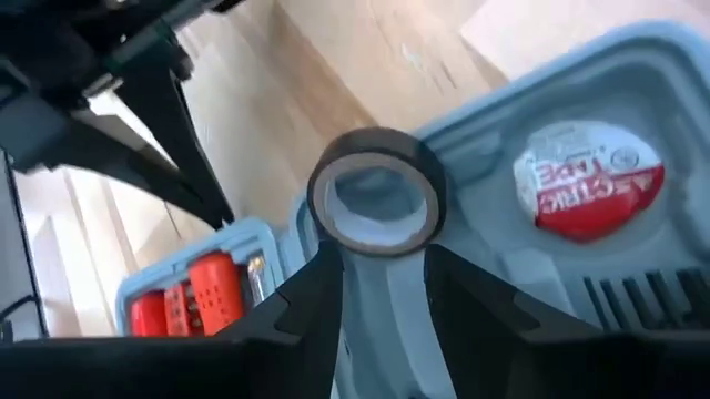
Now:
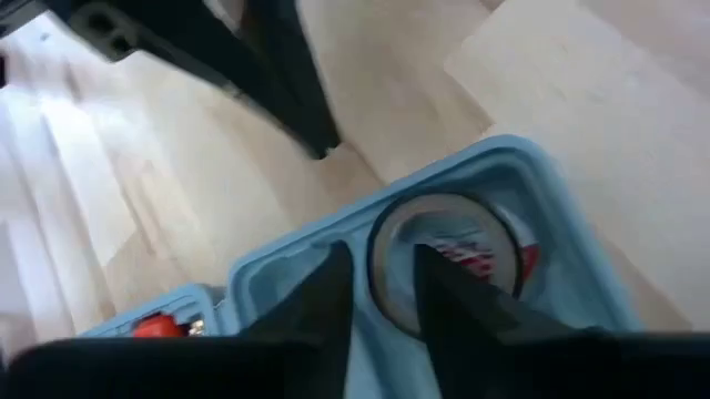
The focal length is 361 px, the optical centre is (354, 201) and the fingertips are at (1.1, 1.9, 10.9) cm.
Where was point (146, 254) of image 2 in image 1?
[175, 237]
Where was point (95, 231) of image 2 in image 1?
[127, 221]
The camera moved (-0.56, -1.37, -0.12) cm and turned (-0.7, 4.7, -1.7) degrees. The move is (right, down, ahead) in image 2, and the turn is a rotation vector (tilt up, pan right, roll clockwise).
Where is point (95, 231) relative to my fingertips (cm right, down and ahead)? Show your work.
Same point in image 1: (127, 221)
Lens distortion: small
Corrected for the turn = (127, 221) rotated by (0.7, -4.7, 1.7) degrees = (83, 210)
Shift in y = 210 − 231 = -21 px
Pixels from centre = 210 − 201 = 9 px
Depth = (focal length × move down − pixels from centre × move ahead) / shift = (361 × (-1.37) − 9 × (-0.12)) / (-21) = (-494.57 − (-1.08)) / (-21) = -493.49 / (-21) = 23.5 cm
Right of the camera = (x − centre x) × depth / focal length = (95 − 354) × 23.5 / 361 = -16.9 cm
Down from the camera = (y − centre y) × depth / focal length = (231 − 201) × 23.5 / 361 = 2.0 cm
Offset = (right, down, depth) − fingertips = (-16.9, 2.0, 23.5) − (1.1, 1.9, 10.9) = (-18.0, 0.1, 12.6) cm
Between the fingers? no
